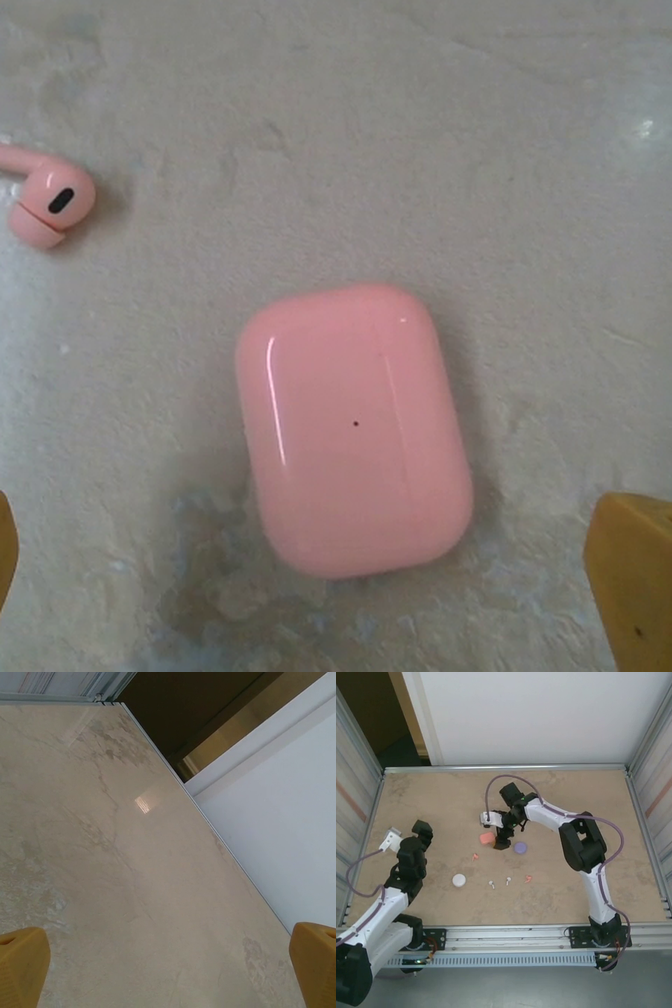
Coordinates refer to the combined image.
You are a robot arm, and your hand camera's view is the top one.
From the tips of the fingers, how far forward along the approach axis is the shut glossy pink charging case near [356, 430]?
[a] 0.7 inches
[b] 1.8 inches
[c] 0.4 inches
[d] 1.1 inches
[d]
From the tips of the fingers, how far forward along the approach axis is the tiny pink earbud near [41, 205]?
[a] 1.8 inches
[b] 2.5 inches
[b]
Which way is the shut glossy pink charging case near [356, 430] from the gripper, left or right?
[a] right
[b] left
[a]
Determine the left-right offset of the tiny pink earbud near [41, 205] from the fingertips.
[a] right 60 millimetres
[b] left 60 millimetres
[b]
